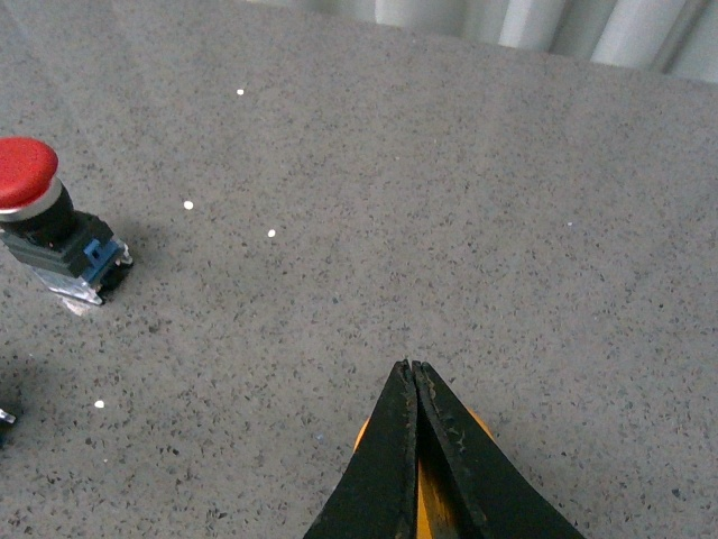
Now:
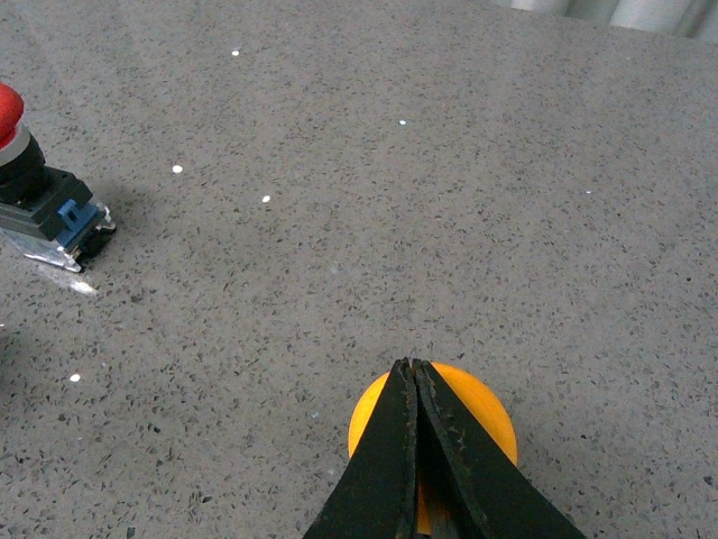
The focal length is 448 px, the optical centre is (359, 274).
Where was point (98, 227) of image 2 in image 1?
[117, 262]
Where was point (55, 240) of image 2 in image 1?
[80, 277]
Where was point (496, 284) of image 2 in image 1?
[484, 312]
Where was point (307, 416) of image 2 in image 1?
[313, 437]
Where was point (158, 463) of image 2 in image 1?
[178, 482]
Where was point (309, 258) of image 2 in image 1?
[312, 290]
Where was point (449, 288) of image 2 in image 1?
[441, 316]
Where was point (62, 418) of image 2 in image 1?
[88, 441]
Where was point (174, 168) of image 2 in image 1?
[185, 204]
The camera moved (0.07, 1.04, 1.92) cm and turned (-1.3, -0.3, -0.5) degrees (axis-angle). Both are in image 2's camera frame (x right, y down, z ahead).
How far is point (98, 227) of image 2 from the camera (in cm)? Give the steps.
Match in image 1: (117, 262)
Lens distortion: small
Corrected for the turn = (117, 262) rotated by (1.3, 0.3, 0.5) degrees = (120, 250)
Parallax in y = 250 − 227 = 23 px
Pixels from centre = 250 − 274 = -24 px
Depth = (focal length × move down − pixels from centre × move ahead) ÷ parallax = (448 × 1.04 − (-24) × 1.92) ÷ 23 = (465.92 − (-46.08)) ÷ 23 = 512 ÷ 23 = 22.3 cm
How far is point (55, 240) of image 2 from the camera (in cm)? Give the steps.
Match in image 1: (80, 277)
Lens distortion: small
Corrected for the turn = (80, 277) rotated by (1.3, 0.3, 0.5) degrees = (83, 264)
Parallax in x = 83 − 55 = 28 px
Pixels from centre = 83 − 359 = -276 px
Depth = (focal length × move right − pixels from centre × move ahead) ÷ parallax = (448 × 0.07 − (-276) × 1.92) ÷ 28 = (31.36 − (-529.92)) ÷ 28 = 561.28 ÷ 28 = 20.0 cm
